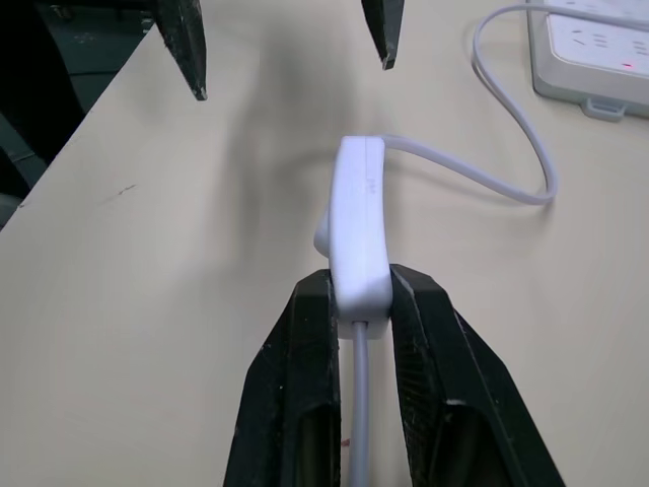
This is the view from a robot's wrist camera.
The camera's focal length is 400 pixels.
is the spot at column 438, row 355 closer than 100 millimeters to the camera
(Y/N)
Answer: Y
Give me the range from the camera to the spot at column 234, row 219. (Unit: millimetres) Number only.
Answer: 207
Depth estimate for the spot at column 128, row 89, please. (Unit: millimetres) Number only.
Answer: 261
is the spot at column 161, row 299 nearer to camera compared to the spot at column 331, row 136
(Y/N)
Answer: Y
